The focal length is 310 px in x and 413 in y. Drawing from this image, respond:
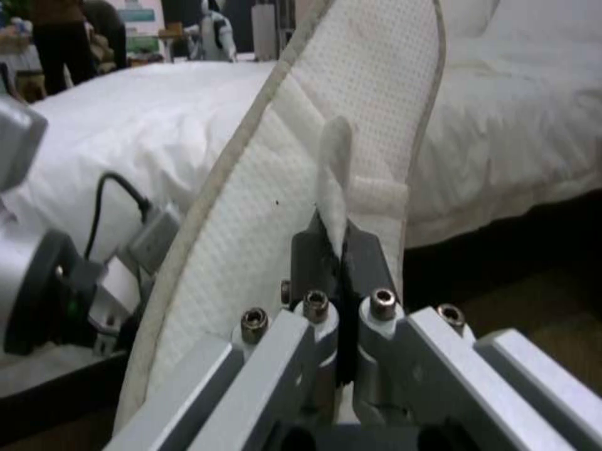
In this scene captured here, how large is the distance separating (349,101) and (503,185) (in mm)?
601

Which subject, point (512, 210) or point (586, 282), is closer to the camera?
point (512, 210)

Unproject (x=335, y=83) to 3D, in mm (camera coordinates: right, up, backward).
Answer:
(18, 60, -170)

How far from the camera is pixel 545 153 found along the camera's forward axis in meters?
0.652

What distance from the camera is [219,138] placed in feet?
1.479

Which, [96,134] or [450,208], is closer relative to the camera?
[96,134]

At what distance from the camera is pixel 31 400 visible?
439 mm

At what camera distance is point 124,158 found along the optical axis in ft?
1.356

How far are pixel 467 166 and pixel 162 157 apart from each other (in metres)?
0.545

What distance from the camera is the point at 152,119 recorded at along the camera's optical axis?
0.512 metres

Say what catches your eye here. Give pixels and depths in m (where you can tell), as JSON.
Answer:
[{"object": "flat white textured fabric slipper", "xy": [263, 206]}, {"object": "white-sheeted bed", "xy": [515, 124], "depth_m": 0.628}]

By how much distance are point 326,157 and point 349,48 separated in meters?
0.076

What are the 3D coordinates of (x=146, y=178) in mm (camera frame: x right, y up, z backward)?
(-213, 50, -413)

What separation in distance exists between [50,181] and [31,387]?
0.227 metres

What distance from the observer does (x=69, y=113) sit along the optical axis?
21.60 inches

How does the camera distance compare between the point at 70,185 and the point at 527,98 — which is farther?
the point at 527,98

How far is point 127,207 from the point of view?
404 mm

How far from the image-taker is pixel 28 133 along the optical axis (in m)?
0.203
